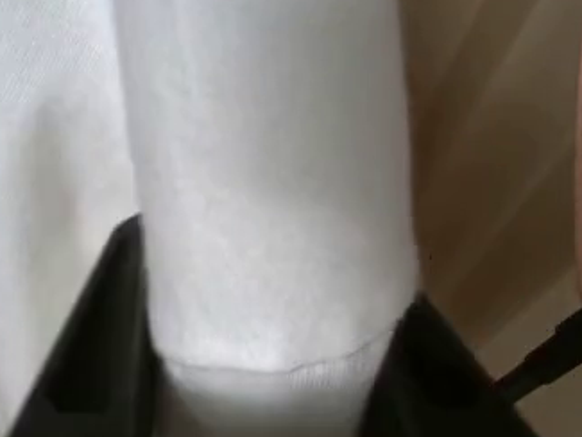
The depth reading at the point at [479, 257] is 87.1 centimeters.
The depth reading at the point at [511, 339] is 90.4 centimeters.
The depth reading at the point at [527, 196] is 78.0 centimeters.
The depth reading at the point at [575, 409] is 87.1 centimeters.
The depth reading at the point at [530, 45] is 69.4 centimeters.
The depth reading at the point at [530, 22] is 68.3 centimeters.
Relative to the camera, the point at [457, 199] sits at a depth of 85.1 centimeters.
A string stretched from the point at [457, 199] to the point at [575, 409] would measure 34.3 centimeters.
